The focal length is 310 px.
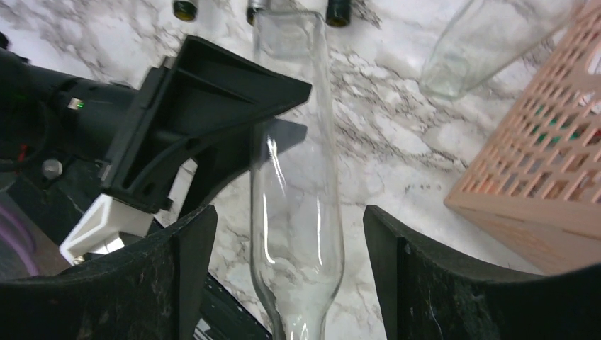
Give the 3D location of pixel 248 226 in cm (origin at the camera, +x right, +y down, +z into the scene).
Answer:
(-6.9, 6.9, 39.3)

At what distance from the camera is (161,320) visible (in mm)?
91

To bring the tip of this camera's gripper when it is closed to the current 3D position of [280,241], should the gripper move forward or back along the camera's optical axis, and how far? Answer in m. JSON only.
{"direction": "forward", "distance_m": 0.024}

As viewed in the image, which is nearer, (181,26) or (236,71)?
(236,71)

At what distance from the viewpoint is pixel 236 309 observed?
0.392m

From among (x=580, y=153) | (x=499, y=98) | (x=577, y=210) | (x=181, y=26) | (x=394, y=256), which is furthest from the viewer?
(x=181, y=26)

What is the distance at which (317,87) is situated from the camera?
0.204 m

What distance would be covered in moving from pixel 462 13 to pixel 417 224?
258 millimetres

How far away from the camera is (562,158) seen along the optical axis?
20.6 cm

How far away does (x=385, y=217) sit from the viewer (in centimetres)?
12.1

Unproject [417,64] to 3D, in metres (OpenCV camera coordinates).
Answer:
(0.140, -0.130, 0.370)

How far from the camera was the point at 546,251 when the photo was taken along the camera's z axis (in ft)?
0.807

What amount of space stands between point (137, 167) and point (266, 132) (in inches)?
2.98

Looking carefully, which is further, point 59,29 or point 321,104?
point 59,29

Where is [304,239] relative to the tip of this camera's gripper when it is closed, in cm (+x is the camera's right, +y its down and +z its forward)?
(0.6, 1.9, 2.5)

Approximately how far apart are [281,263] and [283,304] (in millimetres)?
23

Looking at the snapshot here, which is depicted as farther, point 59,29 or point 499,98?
point 59,29

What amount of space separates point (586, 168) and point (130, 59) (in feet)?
1.630

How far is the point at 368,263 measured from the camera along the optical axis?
0.372 m

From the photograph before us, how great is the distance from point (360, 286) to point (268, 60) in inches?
11.26

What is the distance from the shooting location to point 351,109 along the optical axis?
1.246 feet

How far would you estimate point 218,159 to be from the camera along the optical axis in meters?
0.240

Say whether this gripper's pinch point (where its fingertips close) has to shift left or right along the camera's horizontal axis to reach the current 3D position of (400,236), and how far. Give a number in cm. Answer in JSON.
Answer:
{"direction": "right", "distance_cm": 3.7}

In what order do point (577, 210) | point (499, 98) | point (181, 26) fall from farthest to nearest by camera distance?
1. point (181, 26)
2. point (499, 98)
3. point (577, 210)

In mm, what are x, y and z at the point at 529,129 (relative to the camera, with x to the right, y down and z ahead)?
(209, -39, 281)

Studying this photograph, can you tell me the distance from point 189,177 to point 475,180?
33.6 centimetres

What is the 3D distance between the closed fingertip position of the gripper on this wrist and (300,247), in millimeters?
33
